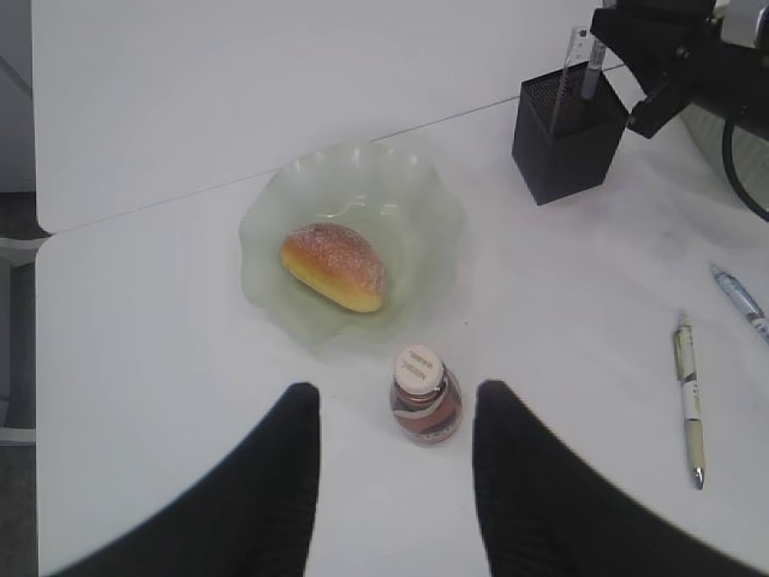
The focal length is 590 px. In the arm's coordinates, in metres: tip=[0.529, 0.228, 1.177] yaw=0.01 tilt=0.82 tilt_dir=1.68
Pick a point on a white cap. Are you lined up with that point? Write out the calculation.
White cap: pixel (417, 366)
Going straight down, the gripper lands at: (441, 522)
Offset right in the image ≈ -0.009 m
Offset up in the image ≈ 0.086 m
Image right, in the arm's axes = (cos(yaw), sin(yaw)) = (cos(0.01), sin(0.01)) = (1.000, 0.010)
Image up, in the arm's axes = (-sin(yaw), cos(yaw)) = (-0.010, 1.000)
Move = offset right × image right + offset up × image up = -0.009 × (1.000, 0.010) + 0.086 × (-0.010, 1.000) = (-0.010, 0.086) m
Target = tip + move = (0.529, 0.228) + (-0.010, 0.086) = (0.519, 0.314) m
Distance to move = √((-0.010)² + 0.086²) = 0.087 m
Lined up (within 0.02 m)? 0.087 ≥ 0.02, so no
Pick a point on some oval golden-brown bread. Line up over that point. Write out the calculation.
Oval golden-brown bread: pixel (327, 255)
Going straight down, the gripper lands at: (441, 522)
Offset right in the image ≈ -0.095 m
Offset up in the image ≈ 0.221 m
Image right, in the arm's axes = (cos(yaw), sin(yaw)) = (cos(0.01), sin(0.01)) = (1.000, 0.010)
Image up, in the arm's axes = (-sin(yaw), cos(yaw)) = (-0.010, 1.000)
Move = offset right × image right + offset up × image up = -0.095 × (1.000, 0.010) + 0.221 × (-0.010, 1.000) = (-0.097, 0.220) m
Target = tip + move = (0.529, 0.228) + (-0.097, 0.220) = (0.432, 0.448) m
Distance to move = √((-0.097)² + 0.220²) = 0.240 m
Lined up before moving (within 0.02 m)? 0.240 ≥ 0.02, so no
